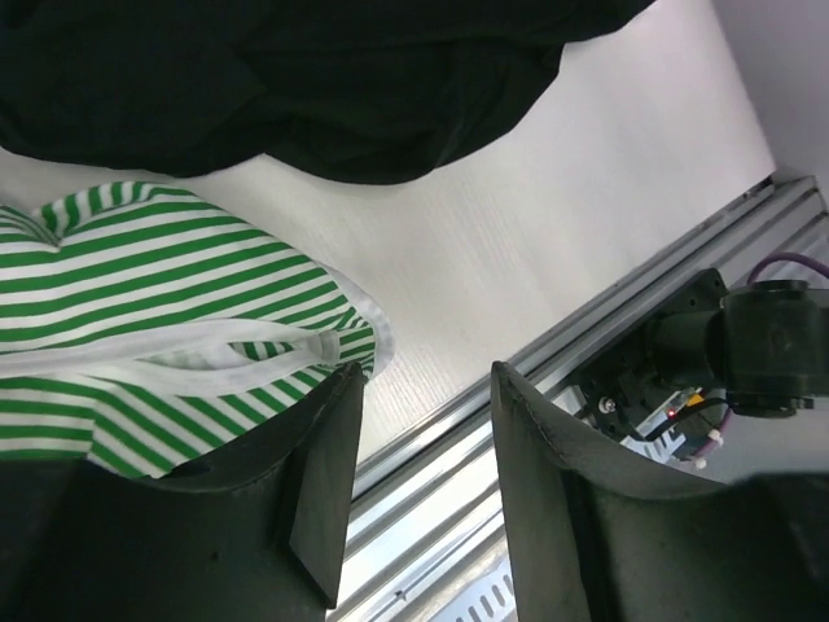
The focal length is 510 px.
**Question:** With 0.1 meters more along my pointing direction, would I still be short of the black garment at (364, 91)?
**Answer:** yes

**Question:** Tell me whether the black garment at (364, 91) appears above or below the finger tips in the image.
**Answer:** above

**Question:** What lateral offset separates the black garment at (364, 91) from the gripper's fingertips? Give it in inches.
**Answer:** 1.5 inches to the left

